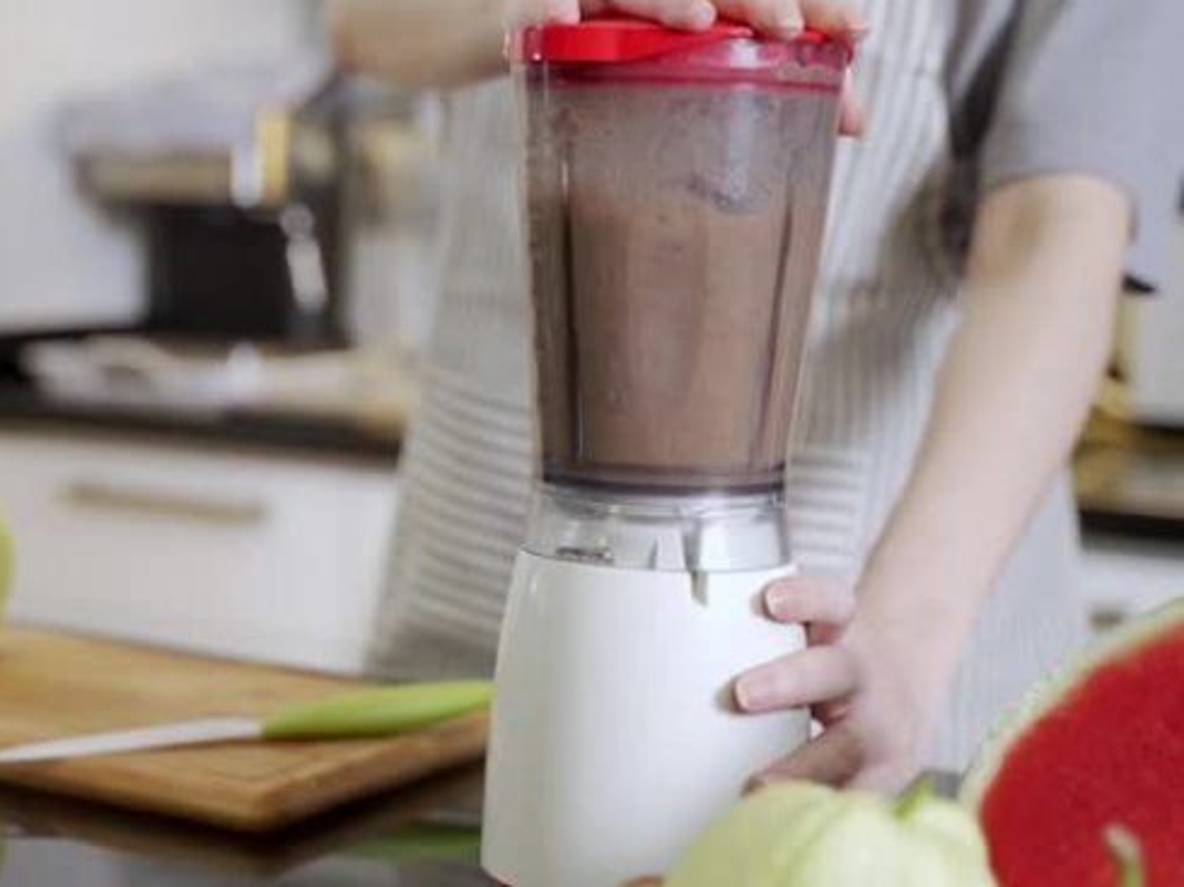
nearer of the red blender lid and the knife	The red blender lid.
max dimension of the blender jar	0.5 ft.
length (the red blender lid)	0.4 ft.
